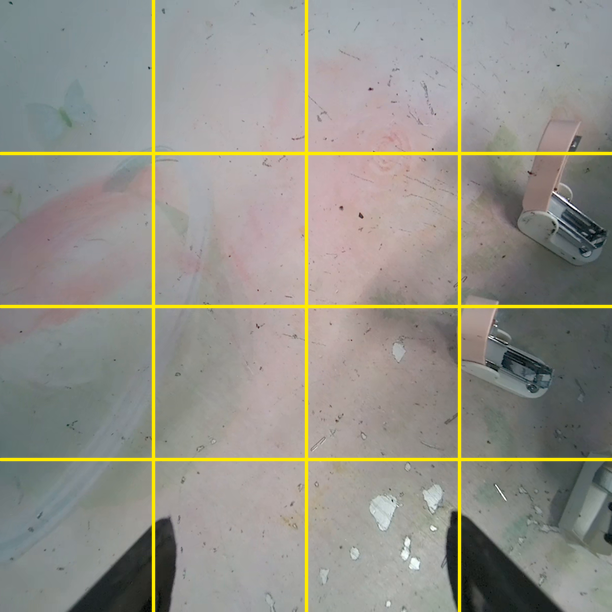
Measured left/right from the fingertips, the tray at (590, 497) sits 19.1 cm right.
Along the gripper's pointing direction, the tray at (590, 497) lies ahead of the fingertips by 9.6 cm.
